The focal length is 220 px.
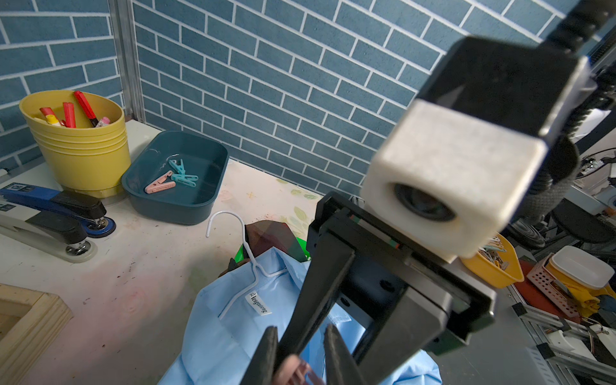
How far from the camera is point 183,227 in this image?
1.426 ft

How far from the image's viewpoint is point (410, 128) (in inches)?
2.53

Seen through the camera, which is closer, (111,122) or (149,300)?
(149,300)

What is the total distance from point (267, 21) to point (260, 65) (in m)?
0.087

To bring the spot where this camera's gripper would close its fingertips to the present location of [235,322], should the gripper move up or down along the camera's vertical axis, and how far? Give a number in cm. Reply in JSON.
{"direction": "down", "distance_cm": 6.1}

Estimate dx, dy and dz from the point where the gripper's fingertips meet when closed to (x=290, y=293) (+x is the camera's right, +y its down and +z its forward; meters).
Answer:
(-0.013, 0.054, 0.180)

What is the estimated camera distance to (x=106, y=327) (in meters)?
0.291

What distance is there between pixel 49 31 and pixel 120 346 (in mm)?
552

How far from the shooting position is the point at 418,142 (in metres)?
0.062

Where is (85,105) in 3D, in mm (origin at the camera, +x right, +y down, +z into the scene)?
(-362, -161, 364)

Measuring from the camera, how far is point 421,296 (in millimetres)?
99

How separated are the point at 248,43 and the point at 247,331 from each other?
590mm

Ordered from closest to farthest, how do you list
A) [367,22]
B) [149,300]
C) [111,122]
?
1. [149,300]
2. [111,122]
3. [367,22]

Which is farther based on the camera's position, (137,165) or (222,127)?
(222,127)

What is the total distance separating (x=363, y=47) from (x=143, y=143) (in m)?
0.597

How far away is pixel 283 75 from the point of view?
564 mm

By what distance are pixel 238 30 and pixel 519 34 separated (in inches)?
24.55

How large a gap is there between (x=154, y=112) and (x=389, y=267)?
2.620 feet

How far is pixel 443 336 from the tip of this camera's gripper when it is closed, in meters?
0.072

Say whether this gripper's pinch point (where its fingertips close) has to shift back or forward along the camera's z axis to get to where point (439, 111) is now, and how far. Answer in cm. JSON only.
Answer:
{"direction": "back", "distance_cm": 3.3}

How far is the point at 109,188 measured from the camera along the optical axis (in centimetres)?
38.6

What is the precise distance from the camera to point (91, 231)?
0.357 m

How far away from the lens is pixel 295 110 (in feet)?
2.003

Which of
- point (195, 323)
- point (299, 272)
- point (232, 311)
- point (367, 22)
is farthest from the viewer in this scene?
point (367, 22)

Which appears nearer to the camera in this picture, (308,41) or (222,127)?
(308,41)

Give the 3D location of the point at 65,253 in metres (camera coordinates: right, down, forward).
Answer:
(-0.355, 0.065, 0.324)

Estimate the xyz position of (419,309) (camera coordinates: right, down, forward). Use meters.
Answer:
(0.053, 0.043, 0.096)
